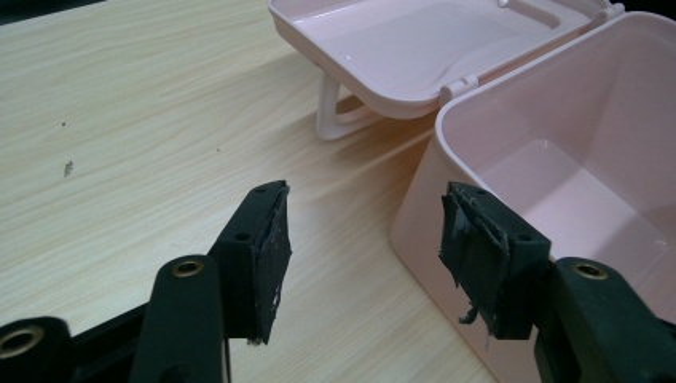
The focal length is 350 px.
Let me know how far beyond point (421, 334) point (544, 184) sits along the viewing direction.
(A) 18.9 centimetres
(B) 11.9 centimetres
(C) 7.5 centimetres
-> (C) 7.5 centimetres
Let me know how far beyond point (75, 272) point (530, 150) sits along the viewing direction.
(A) 9.3 centimetres
(B) 5.4 centimetres
-> (A) 9.3 centimetres
Find the distance between point (327, 213) and the camera.
(A) 15.3 centimetres
(B) 50.2 centimetres
(C) 27.7 centimetres
-> (C) 27.7 centimetres
How far from point (327, 213) is point (421, 334)?
(A) 5.5 centimetres
(B) 11.2 centimetres
(C) 22.8 centimetres
(D) 2.7 centimetres
-> (B) 11.2 centimetres
I want to know how far point (246, 350) is from the camera.
(A) 22.1 centimetres
(B) 12.9 centimetres
(C) 7.5 centimetres
-> (A) 22.1 centimetres
Tell me how far into the scene point (35, 227) sits, measured from the camera.
(A) 2.5 centimetres
(B) 5.5 centimetres
(C) 25.0 centimetres
(D) 11.7 centimetres
-> (C) 25.0 centimetres
